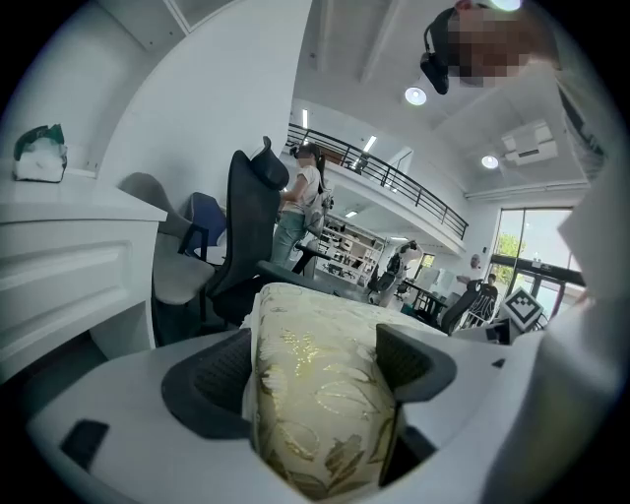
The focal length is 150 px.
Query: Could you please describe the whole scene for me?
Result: A gripper with dark jaws is around a pale, patterned item with gold and leaf-like designs on a white surface. Behind it is a bright, high-ceilinged room with office chairs, a white desk and several people. An upper level with a black railing runs along one side, and large windows let in daylight.
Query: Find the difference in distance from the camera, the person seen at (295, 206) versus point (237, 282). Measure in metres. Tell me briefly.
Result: By about 0.471 metres.
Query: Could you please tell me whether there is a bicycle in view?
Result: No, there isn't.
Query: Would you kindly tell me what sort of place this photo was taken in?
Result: A bright, open office-like room
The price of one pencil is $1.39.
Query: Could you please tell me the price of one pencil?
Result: One pencil costs $1.39.
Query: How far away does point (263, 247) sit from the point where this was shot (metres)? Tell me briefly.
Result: About 0.795 metres from the camera.
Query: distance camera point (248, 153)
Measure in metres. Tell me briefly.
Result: About 1.227 metres from the camera.
